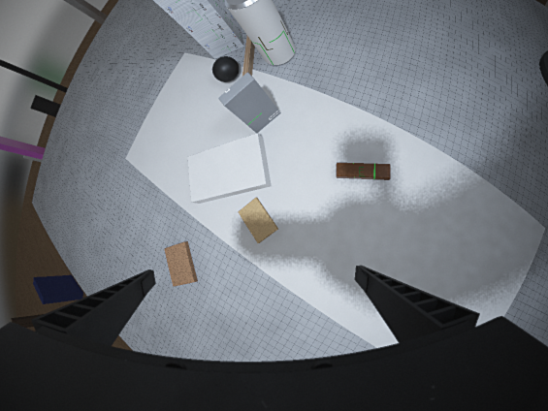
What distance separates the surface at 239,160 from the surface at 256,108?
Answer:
73 millimetres
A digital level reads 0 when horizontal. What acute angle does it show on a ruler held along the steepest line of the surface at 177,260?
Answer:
0°
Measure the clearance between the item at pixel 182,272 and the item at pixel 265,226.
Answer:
99 millimetres
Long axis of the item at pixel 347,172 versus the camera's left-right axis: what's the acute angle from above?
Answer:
5°
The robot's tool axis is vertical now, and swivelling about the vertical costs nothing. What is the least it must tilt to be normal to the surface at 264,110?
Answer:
90°
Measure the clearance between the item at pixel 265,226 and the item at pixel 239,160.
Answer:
10 millimetres
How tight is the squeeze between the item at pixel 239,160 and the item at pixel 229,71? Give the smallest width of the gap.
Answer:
106 millimetres
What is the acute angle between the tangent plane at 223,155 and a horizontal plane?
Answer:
0°
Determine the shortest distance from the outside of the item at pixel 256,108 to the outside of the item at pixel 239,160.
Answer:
9 millimetres
